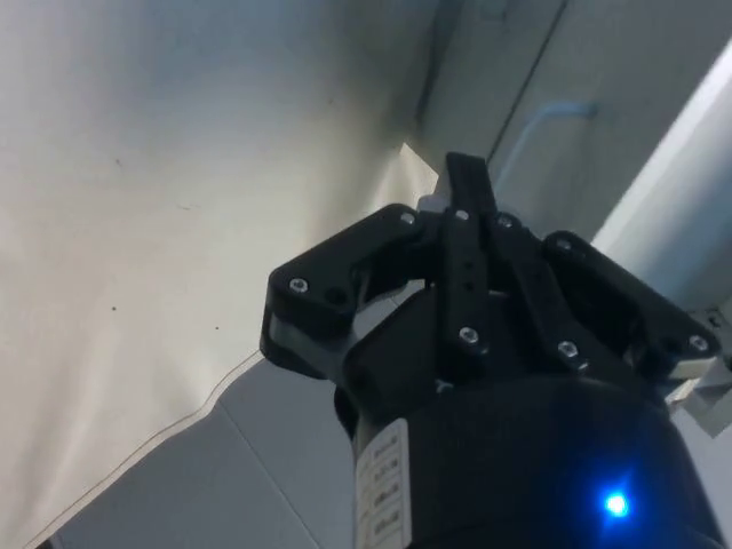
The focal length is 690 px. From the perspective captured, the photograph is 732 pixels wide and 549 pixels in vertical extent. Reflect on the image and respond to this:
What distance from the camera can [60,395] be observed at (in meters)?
0.572

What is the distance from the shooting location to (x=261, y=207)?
56.1 centimetres

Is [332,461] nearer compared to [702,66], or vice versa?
[702,66]

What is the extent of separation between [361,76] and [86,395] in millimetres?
350

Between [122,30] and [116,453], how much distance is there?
0.451 metres

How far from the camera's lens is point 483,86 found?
526 millimetres

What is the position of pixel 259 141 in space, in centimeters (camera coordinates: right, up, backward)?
(-8.0, 10.6, -50.6)

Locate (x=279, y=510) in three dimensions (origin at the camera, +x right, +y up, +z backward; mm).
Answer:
(-166, -418, -1305)

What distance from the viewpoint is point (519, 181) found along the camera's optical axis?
529 mm

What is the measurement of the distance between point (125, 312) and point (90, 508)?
0.991 meters

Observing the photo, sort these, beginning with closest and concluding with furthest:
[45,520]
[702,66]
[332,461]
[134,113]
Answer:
[702,66] → [134,113] → [45,520] → [332,461]

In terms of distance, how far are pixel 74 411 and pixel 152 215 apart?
8.43 inches

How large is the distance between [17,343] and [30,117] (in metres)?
0.189

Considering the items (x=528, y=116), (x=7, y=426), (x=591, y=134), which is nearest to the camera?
(x=591, y=134)

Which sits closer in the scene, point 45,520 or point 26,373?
point 26,373

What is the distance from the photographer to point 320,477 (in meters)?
1.315

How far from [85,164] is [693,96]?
0.362 meters

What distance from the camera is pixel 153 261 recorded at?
1.736ft

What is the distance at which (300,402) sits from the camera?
138.7 centimetres

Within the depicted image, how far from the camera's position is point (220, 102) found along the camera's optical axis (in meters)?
0.459

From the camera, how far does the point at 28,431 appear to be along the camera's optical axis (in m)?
0.579

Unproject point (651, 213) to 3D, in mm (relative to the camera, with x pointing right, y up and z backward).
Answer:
(182, 48, -452)
